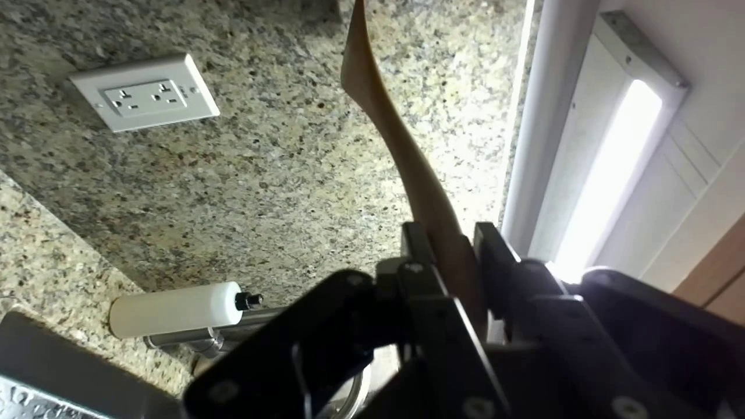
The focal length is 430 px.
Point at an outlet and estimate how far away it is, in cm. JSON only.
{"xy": [146, 93], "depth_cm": 40.5}
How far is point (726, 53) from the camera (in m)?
0.254
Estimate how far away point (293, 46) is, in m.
0.389
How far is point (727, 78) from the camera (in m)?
0.255
